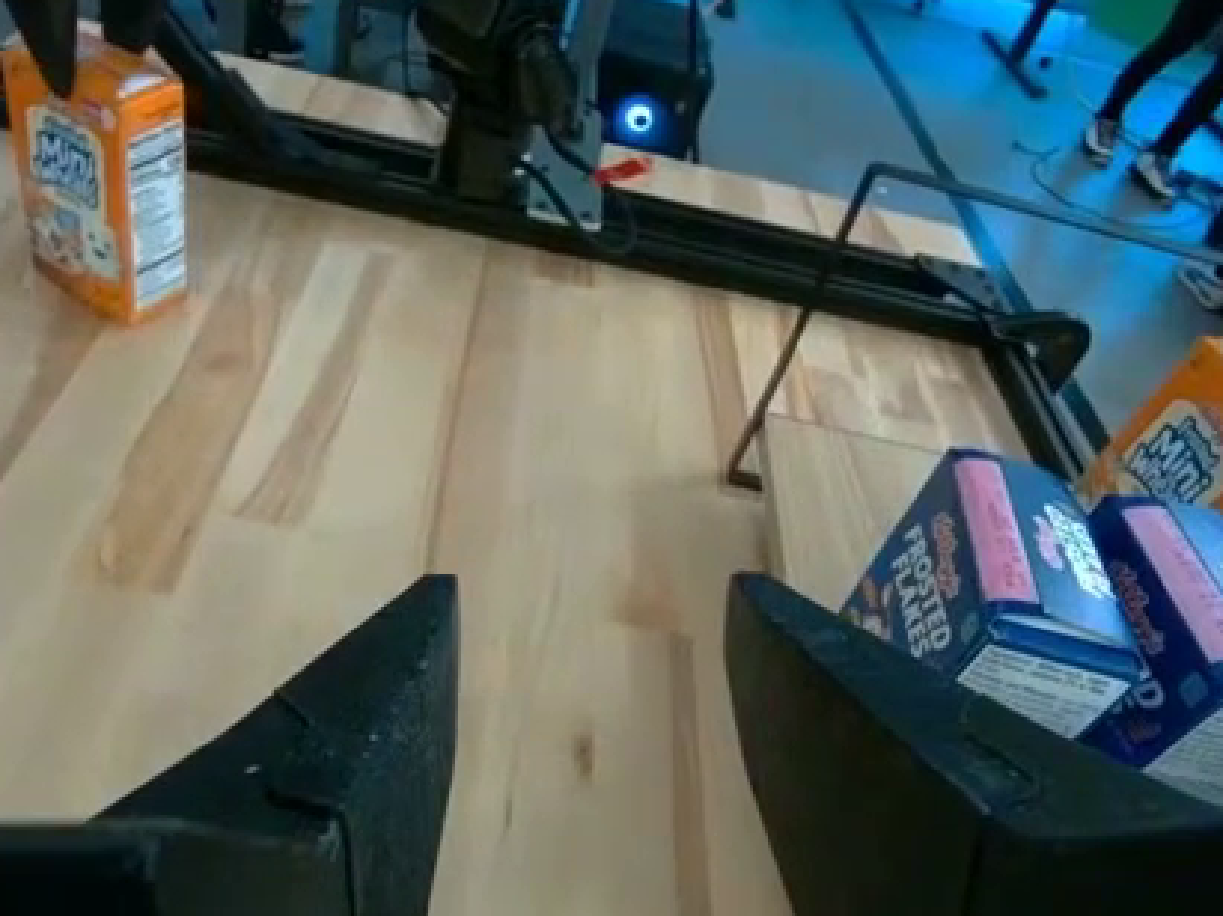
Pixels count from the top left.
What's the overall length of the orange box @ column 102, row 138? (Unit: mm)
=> 140 millimetres.
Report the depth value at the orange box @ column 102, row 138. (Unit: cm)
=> 44 centimetres.
